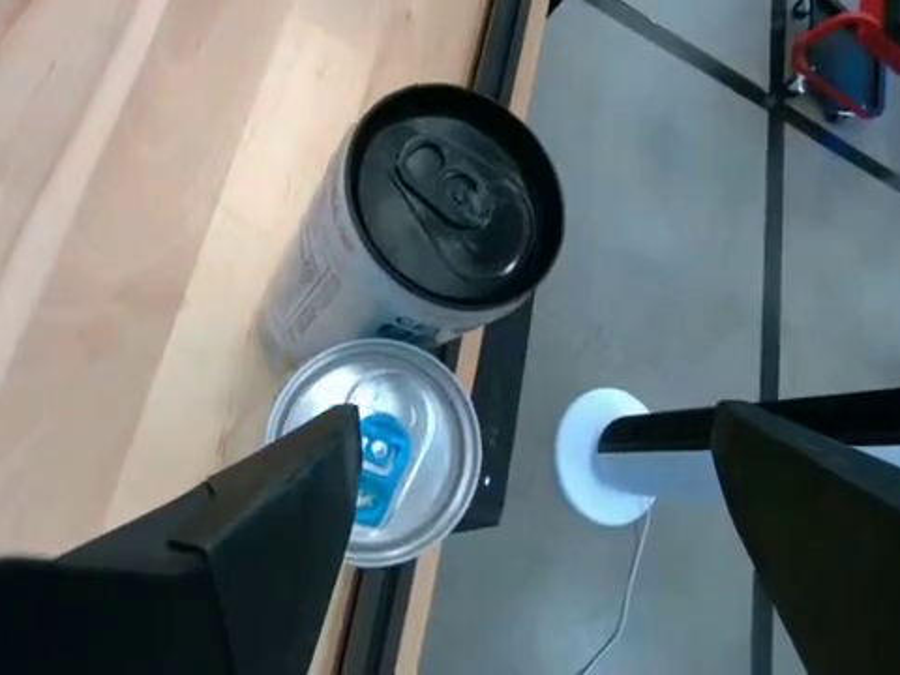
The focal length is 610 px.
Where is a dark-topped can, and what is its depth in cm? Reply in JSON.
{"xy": [422, 254], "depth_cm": 13.2}
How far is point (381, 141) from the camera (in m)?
0.134
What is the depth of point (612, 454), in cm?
114.4
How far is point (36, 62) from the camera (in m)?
0.248
